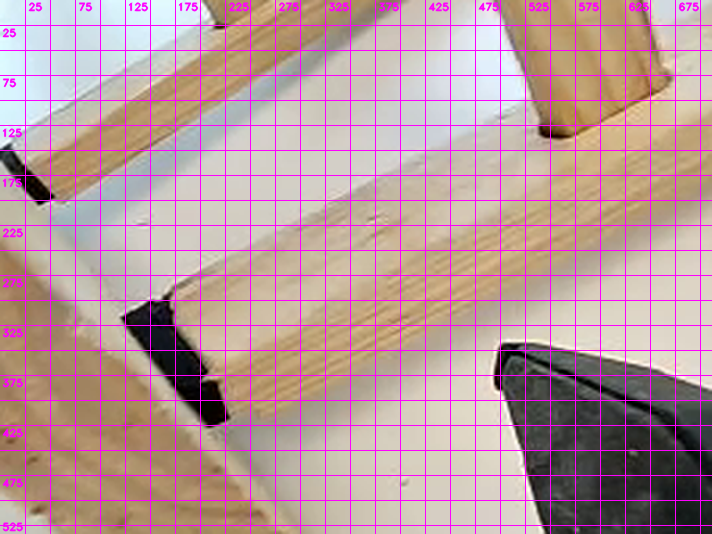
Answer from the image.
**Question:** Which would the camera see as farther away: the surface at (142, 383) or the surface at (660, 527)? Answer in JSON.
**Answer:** {"value": "surface at (142, 383)"}

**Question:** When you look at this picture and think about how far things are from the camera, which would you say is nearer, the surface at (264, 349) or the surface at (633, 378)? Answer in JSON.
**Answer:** {"value": "surface at (633, 378)"}

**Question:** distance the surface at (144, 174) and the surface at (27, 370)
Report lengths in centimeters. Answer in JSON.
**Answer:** {"value_cm": 20.3}

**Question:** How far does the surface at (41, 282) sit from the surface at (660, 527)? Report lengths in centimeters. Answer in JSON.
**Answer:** {"value_cm": 7.9}

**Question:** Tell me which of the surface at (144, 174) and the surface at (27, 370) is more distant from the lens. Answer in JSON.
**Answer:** {"value": "surface at (144, 174)"}

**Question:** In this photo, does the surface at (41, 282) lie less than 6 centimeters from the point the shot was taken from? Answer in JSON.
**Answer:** {"value": false}

